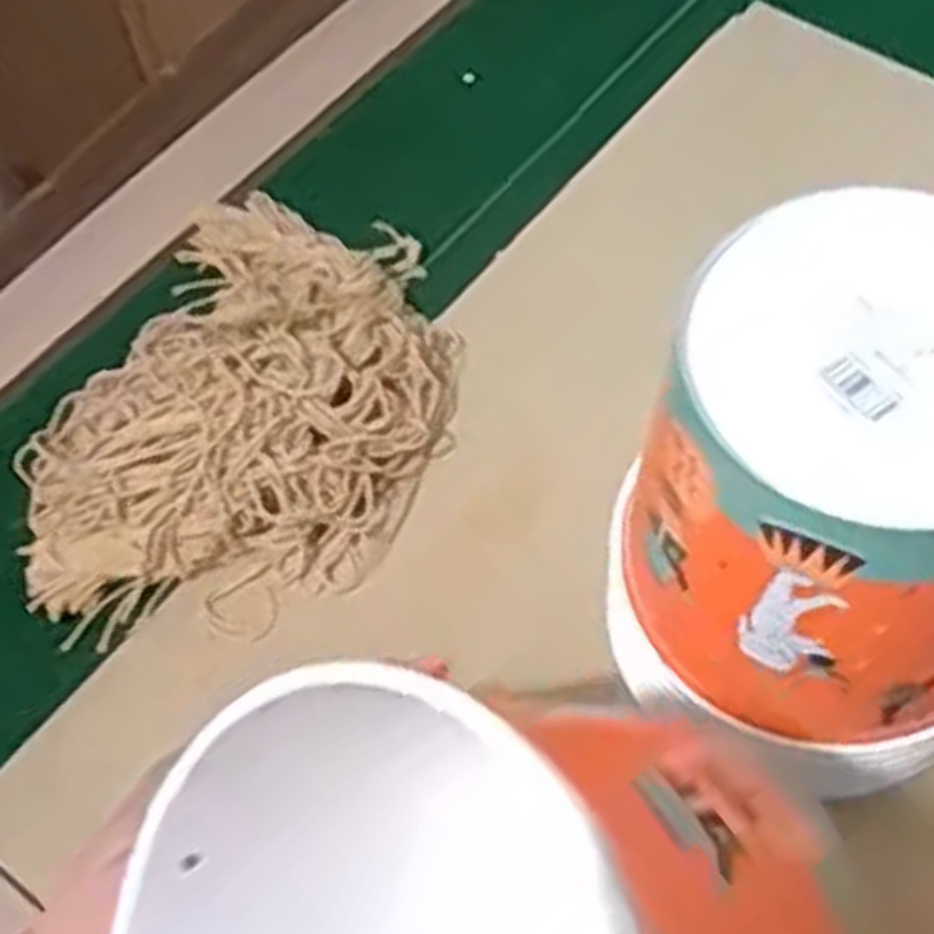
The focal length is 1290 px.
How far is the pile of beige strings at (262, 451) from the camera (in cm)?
58.3
